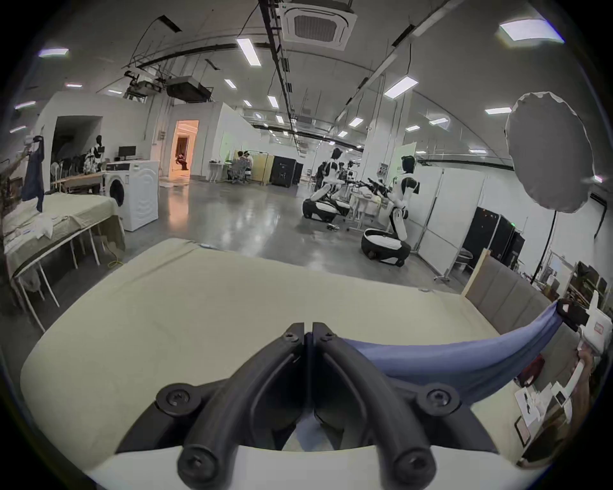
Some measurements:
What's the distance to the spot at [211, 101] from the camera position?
From the viewpoint of this photo, the spot at [211, 101] is 4.70 metres away.
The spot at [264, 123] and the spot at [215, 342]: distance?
Taking depth into account, the spot at [264, 123] and the spot at [215, 342] are 8.59 metres apart.
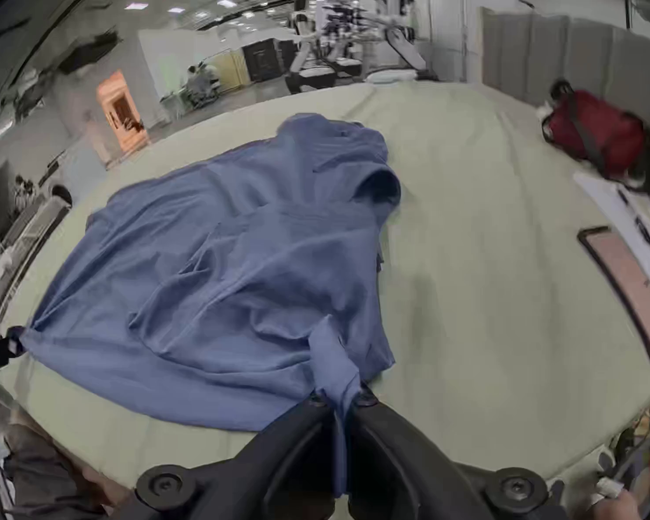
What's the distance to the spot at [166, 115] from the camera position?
From the viewpoint of this photo, the spot at [166, 115] is 5.10 metres away.
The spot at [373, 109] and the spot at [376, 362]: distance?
Taking depth into account, the spot at [373, 109] and the spot at [376, 362] are 0.55 metres apart.
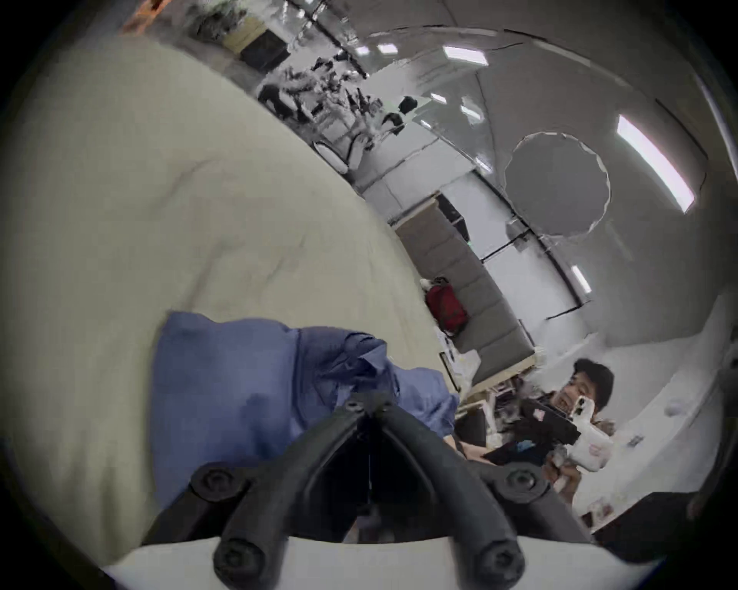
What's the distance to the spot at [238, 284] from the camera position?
From the viewpoint of this photo, the spot at [238, 284] is 0.18 metres away.
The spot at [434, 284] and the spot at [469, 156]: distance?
Taking depth into account, the spot at [434, 284] and the spot at [469, 156] are 9.36 metres apart.
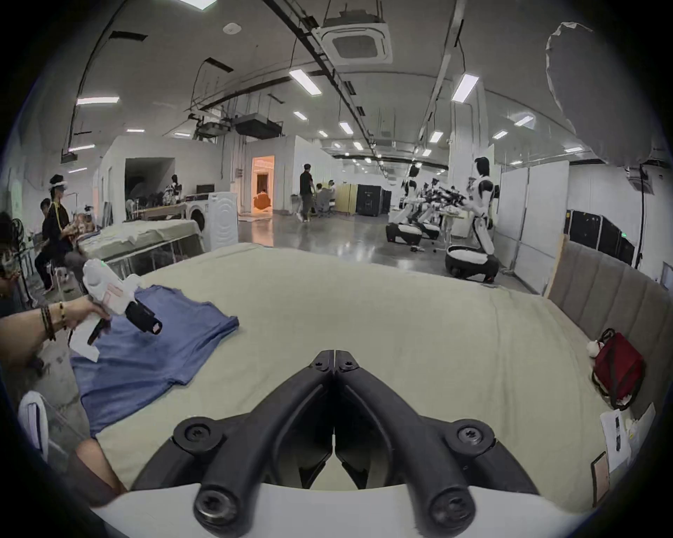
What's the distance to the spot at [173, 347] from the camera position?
From the viewpoint of this photo, the spot at [173, 347] is 0.33 metres away.
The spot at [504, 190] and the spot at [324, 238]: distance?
Taking depth into account, the spot at [504, 190] and the spot at [324, 238] are 3.71 metres apart.
